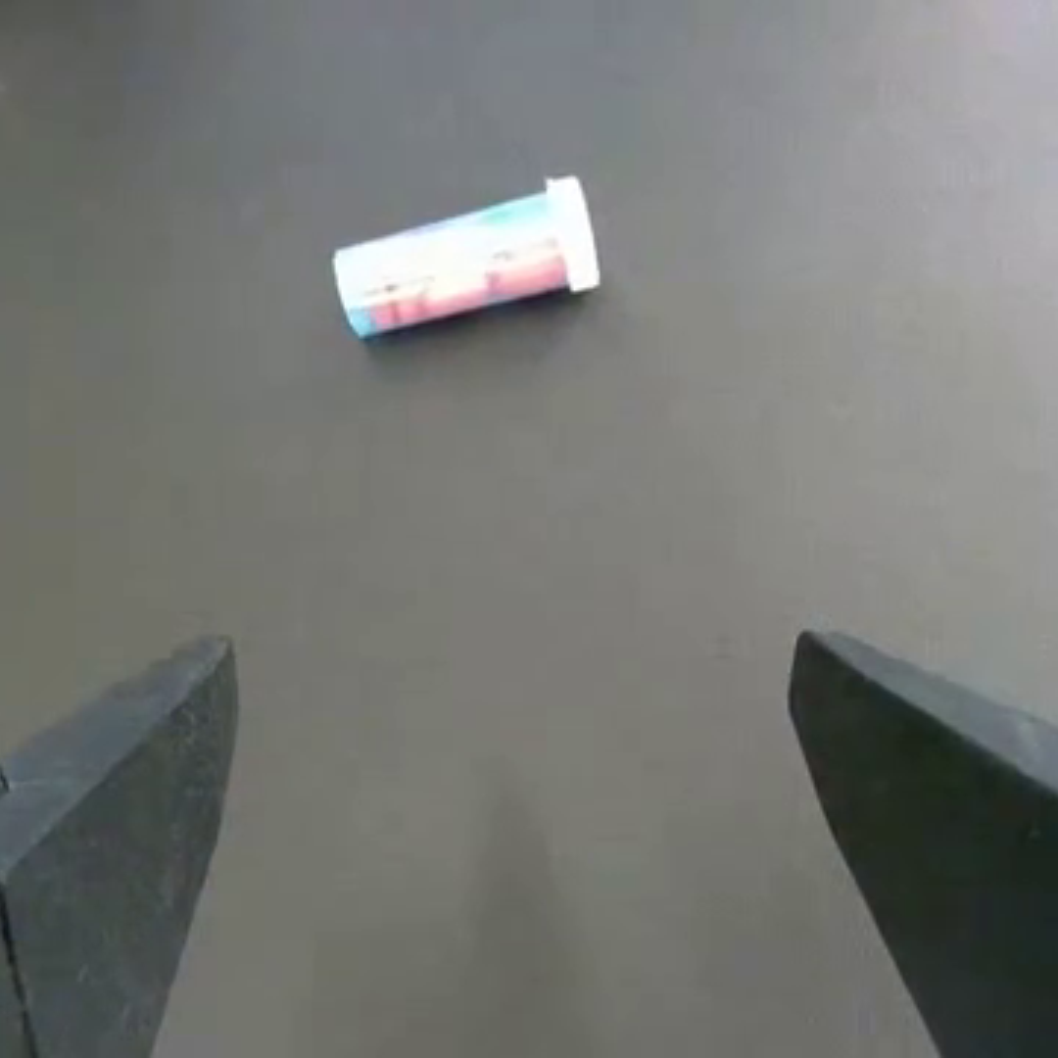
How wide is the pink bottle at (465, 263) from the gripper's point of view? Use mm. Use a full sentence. Width-wise, the pink bottle at (465, 263) comes in at 24 mm.
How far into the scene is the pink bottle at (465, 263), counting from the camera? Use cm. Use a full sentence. The z-distance from the camera to the pink bottle at (465, 263) is 23.3 cm.
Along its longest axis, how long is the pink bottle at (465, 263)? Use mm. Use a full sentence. The physical length of the pink bottle at (465, 263) comes to roughly 63 mm.
